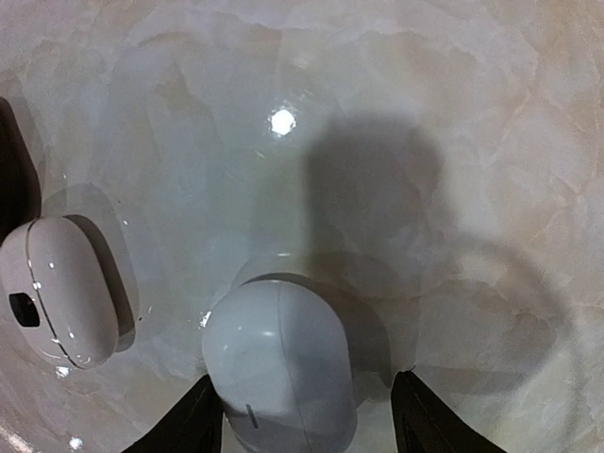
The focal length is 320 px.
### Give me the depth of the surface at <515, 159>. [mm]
Roughly 80mm.

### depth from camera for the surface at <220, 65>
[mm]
Roughly 81mm.

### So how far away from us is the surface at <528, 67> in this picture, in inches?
Roughly 2.9in.

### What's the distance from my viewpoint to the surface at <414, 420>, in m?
Roughly 0.073m.

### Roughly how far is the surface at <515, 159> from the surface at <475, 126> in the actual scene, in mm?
Roughly 17mm.

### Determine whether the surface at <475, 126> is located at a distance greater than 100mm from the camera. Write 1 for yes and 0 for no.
0

